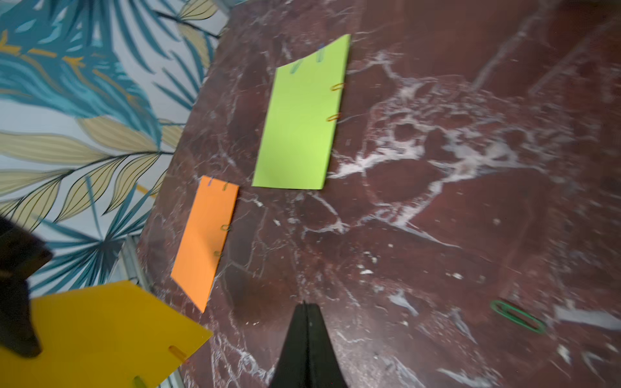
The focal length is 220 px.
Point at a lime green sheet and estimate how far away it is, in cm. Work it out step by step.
Position in the image: (298, 132)
Edges: (287, 188), (314, 52)
Span in the image = √((314 - 287)² + (188 - 52)²) = 139 px
True span ≈ 21.1 cm
Distance from the camera = focal length · true span / span in the image = 220 · 21.1 / 139 = 33.4 cm
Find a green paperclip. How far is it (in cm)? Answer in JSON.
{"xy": [499, 306], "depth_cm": 16.3}
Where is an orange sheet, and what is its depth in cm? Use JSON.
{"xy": [199, 253], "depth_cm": 41.6}
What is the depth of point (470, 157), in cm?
19.5
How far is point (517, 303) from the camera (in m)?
0.158
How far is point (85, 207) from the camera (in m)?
0.595
